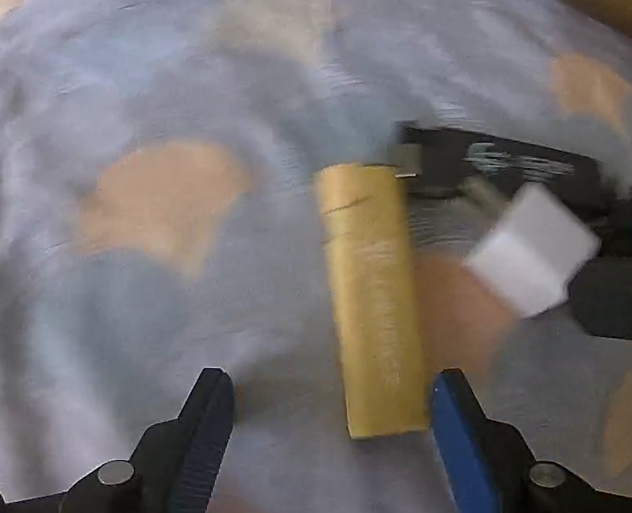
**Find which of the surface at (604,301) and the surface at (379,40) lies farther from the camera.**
The surface at (379,40)

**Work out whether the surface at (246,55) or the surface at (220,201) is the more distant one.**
The surface at (246,55)

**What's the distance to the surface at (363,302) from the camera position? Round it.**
Approximately 13 cm

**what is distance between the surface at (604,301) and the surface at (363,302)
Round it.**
Approximately 6 cm

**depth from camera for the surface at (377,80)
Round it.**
Approximately 17 cm

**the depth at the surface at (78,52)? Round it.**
Approximately 16 cm

